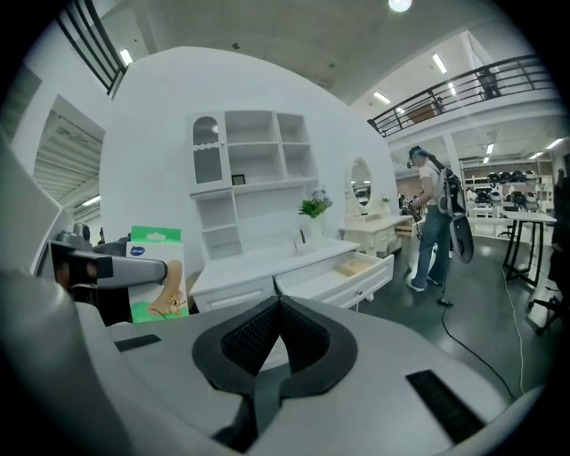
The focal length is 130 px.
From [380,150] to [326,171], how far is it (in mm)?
1315

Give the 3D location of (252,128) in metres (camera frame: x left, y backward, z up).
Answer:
(0.278, -1.078, 0.942)

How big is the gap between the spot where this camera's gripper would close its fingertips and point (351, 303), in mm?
575

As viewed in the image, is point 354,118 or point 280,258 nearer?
point 280,258

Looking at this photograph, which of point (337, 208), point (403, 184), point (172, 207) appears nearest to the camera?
point (172, 207)

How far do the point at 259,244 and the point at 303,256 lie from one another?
0.532 m

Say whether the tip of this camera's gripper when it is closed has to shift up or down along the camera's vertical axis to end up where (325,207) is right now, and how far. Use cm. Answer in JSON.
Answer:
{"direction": "up", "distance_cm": 18.5}

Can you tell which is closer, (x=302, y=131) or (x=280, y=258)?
(x=280, y=258)

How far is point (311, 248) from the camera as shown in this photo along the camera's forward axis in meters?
0.846

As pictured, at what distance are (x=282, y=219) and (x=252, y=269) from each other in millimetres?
659

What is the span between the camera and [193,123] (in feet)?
2.381

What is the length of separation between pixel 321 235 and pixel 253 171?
81.6 cm

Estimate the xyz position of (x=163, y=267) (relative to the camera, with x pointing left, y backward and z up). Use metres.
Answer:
(0.138, -0.124, -0.044)

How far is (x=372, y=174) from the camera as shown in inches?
64.08

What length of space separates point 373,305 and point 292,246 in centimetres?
105.3

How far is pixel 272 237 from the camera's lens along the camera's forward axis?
125.6 centimetres

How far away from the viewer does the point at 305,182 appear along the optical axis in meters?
1.106

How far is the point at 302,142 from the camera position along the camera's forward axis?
40.62 inches

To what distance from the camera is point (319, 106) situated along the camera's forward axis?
1.297 m

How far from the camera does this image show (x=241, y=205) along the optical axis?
1147 millimetres

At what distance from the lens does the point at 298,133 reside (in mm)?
1132

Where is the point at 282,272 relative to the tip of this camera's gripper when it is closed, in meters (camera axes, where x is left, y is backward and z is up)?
(-0.009, -0.571, -0.168)

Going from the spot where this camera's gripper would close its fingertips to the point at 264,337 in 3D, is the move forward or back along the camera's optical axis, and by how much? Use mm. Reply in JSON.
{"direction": "back", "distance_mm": 22}

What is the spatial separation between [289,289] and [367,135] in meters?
2.325

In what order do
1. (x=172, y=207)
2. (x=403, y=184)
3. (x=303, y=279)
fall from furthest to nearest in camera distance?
(x=403, y=184)
(x=172, y=207)
(x=303, y=279)

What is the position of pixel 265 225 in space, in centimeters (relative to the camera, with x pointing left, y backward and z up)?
(15.1, -123.1, 3.2)

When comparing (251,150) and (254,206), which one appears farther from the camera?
(254,206)
